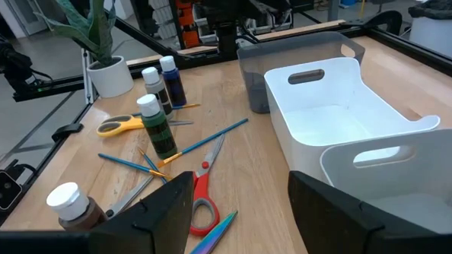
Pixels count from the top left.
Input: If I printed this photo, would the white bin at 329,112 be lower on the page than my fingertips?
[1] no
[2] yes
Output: [1] no
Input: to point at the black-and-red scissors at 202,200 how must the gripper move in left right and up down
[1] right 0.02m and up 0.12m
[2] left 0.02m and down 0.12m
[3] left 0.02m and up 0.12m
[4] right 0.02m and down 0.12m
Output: [2] left 0.02m and down 0.12m
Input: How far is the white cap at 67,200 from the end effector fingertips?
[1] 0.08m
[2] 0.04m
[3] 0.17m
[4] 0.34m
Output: [3] 0.17m
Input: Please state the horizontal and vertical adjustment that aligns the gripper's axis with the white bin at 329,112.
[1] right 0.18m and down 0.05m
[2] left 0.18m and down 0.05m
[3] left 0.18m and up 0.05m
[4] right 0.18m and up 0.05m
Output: [1] right 0.18m and down 0.05m
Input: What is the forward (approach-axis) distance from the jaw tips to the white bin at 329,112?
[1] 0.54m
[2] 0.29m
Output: [2] 0.29m
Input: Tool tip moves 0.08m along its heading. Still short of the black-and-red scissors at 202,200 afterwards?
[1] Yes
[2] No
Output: [1] Yes
